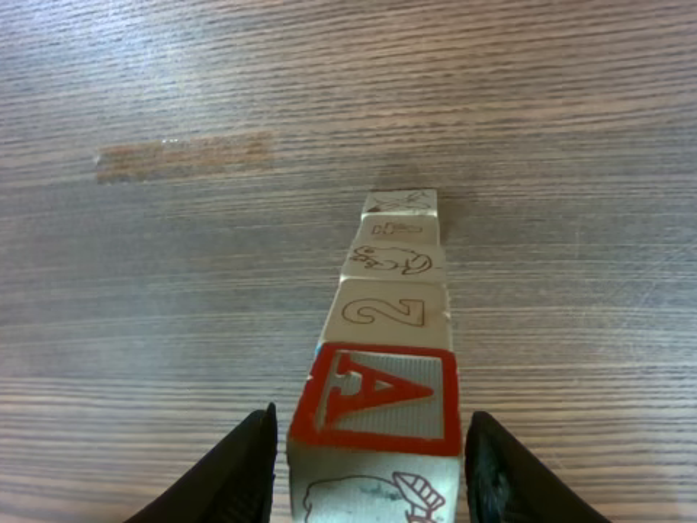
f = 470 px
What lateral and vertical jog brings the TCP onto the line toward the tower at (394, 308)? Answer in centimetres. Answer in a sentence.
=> Jog 0.6 cm to the right and 1.2 cm up.
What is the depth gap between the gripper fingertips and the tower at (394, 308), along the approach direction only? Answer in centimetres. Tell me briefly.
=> 3.0 cm ahead.
